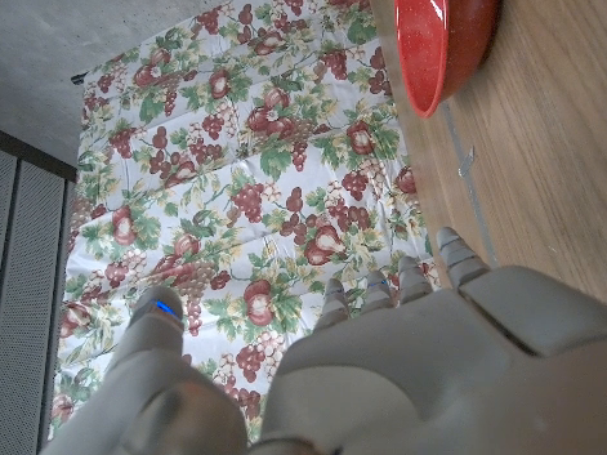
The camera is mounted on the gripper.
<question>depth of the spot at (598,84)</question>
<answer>14.5 centimeters</answer>
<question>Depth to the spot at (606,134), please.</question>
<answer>14.5 centimeters</answer>
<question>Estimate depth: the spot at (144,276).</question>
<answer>72.6 centimeters</answer>
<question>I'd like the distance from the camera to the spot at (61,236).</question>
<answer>146.9 centimeters</answer>
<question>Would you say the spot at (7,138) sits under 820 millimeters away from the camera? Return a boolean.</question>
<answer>false</answer>
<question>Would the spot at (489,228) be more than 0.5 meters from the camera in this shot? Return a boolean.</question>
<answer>false</answer>
